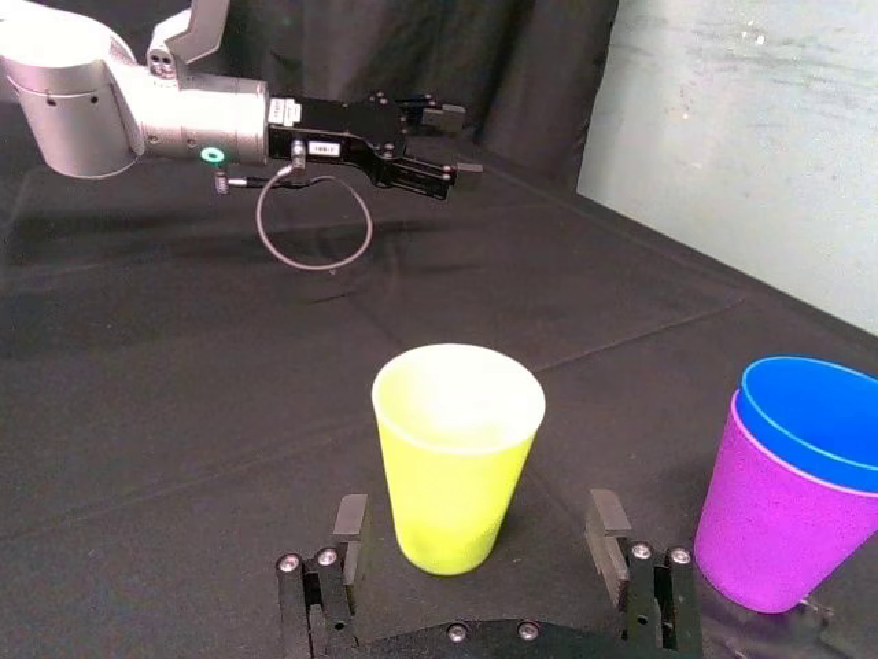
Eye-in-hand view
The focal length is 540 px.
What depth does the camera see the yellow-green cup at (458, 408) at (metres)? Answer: Approximately 0.234 metres.
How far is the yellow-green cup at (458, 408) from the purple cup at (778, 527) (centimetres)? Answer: 12.7 centimetres
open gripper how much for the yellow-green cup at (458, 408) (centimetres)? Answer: Something like 5.5 centimetres.
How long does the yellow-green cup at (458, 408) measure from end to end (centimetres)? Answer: Around 9.1 centimetres, longest side.
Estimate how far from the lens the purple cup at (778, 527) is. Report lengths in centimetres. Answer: Estimated at 19.1 centimetres.
